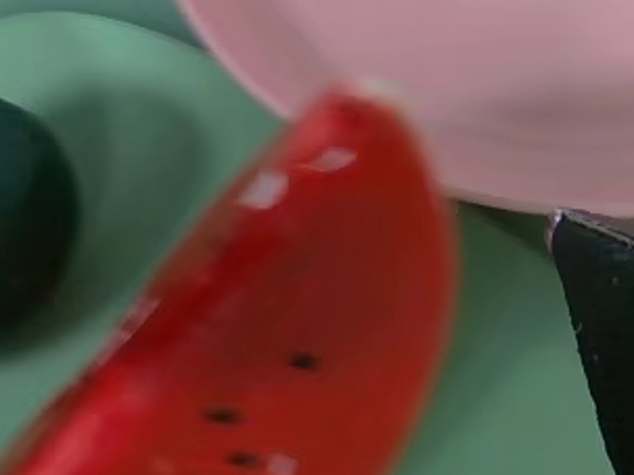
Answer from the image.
Estimate the true distance between the spot at (630, 321) and the wedge seen at (233, 432). Give it in centimeters. Round it.
6 cm.
Give me the range from the camera to the wedge seen at (233, 432). Give it in centimeters. Round it.
13 cm.
Work out how far the spot at (302, 132) is from the camera's viewpoint. Give it in centimeters. Round it.
12 cm.
Does the spot at (373, 229) fall at a range of less than 5 cm from the camera?
Nope.
